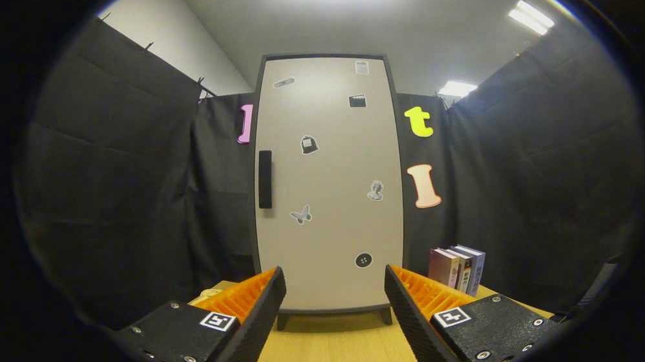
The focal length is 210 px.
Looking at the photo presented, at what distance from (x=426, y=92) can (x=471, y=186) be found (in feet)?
8.306

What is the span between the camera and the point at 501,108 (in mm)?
846

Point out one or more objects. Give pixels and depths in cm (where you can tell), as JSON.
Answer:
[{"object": "wooden table", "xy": [337, 351]}, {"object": "tall pale cabinet", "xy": [331, 184], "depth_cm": 48.1}, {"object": "black vertical handle", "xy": [264, 179], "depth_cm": 46.6}]

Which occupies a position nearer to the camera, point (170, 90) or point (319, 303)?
point (319, 303)

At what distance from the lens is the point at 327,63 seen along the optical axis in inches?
20.39

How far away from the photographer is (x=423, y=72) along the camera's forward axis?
7.836 ft

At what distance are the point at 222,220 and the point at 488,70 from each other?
144.23 inches

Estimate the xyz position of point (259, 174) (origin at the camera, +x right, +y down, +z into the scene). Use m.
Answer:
(-0.143, -0.017, 0.467)

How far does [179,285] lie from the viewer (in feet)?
2.705

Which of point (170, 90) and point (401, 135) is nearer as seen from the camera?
point (401, 135)

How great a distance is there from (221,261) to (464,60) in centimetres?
352.1

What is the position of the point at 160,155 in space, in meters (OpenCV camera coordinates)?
(-0.943, -0.163, 0.957)

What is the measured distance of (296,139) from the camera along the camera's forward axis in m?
0.491

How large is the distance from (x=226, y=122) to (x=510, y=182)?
185.7 cm

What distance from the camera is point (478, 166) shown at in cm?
112.9

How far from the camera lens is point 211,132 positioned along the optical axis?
4.226ft

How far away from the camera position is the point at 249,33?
71.19 inches

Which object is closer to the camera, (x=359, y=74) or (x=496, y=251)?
(x=359, y=74)
